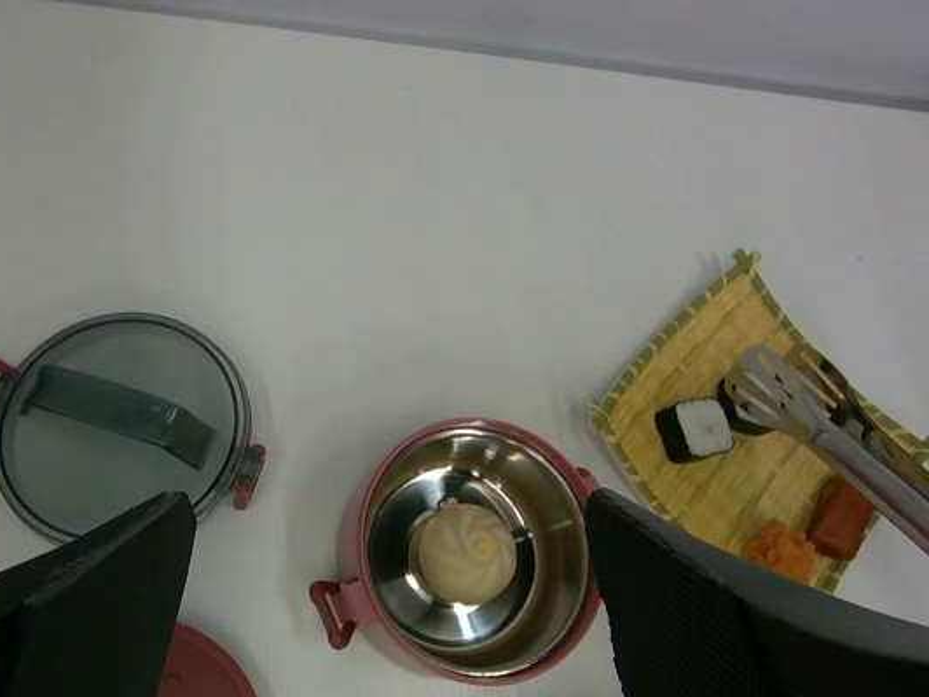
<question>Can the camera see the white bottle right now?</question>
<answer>no</answer>
<question>Locate a strap handle with one point.</question>
<answer>x=117, y=425</answer>
<question>Give the pixel coordinates of a pale round bun.</question>
<answer>x=463, y=549</answer>
